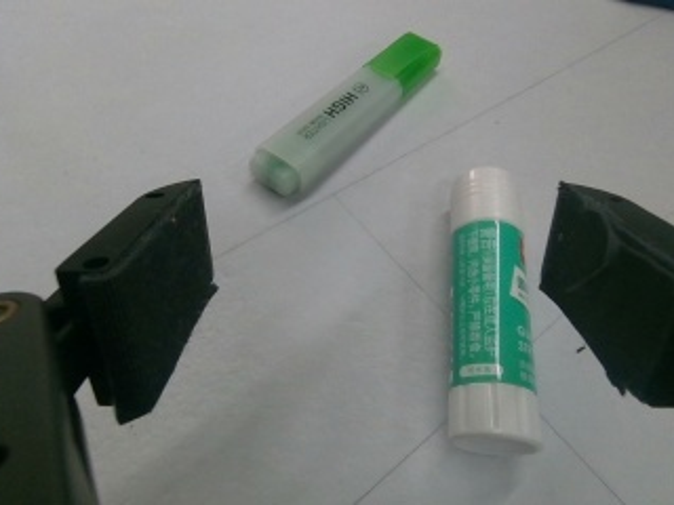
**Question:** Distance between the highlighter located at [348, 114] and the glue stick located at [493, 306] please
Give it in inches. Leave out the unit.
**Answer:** 4.1

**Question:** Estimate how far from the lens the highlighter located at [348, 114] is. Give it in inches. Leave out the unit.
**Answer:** 7.7

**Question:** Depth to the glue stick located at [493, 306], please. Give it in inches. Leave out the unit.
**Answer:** 5.4

